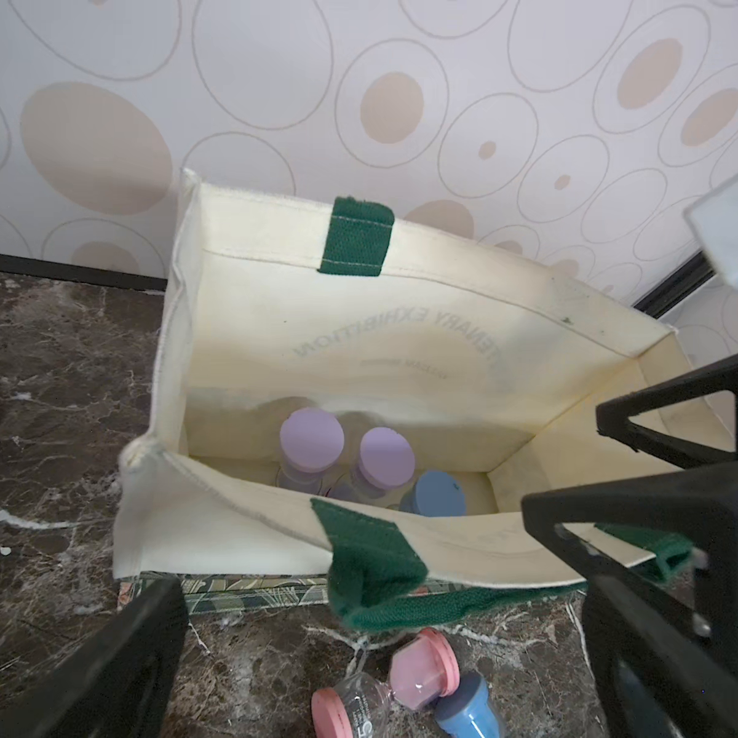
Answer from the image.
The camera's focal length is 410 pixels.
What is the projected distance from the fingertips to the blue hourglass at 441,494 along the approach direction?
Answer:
Roughly 16.7 centimeters.
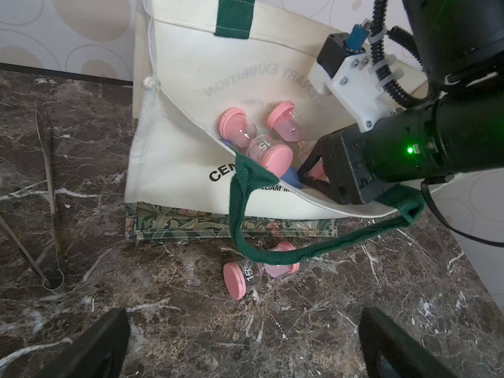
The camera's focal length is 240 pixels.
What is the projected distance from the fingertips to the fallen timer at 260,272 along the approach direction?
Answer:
Roughly 16.9 centimeters.
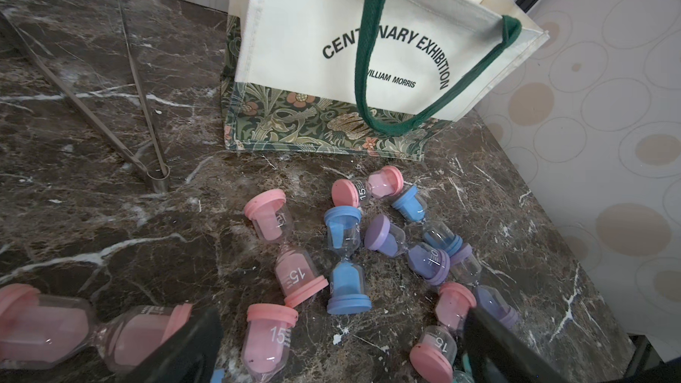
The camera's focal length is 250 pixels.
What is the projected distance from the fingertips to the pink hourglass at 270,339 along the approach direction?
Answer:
Roughly 5.8 centimeters.
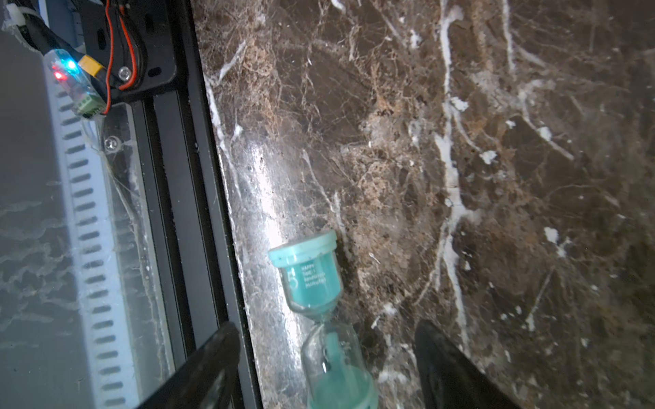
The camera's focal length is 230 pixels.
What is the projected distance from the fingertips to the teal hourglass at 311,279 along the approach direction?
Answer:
Roughly 3.4 centimeters.
